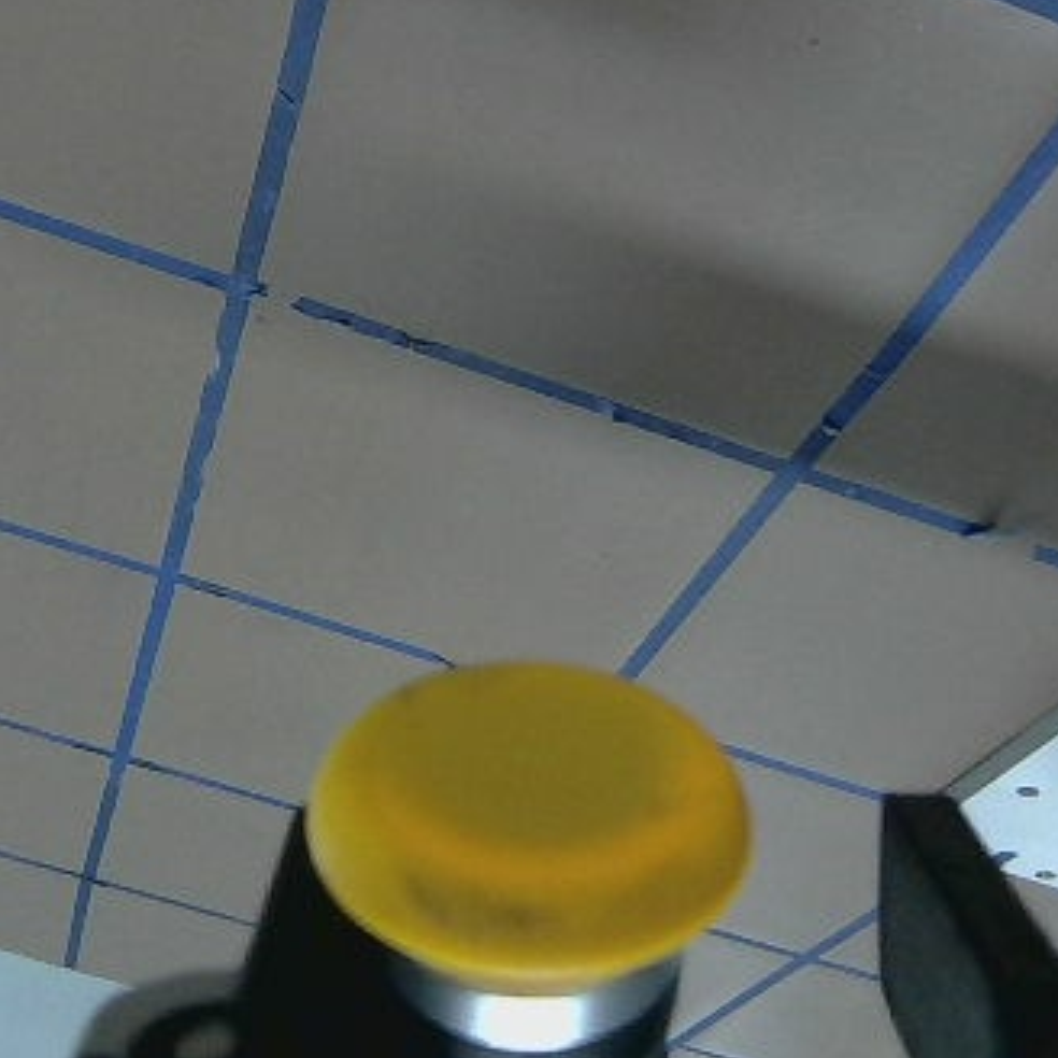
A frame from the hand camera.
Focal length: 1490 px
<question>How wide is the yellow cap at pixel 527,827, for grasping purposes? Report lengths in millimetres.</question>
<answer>41 mm</answer>
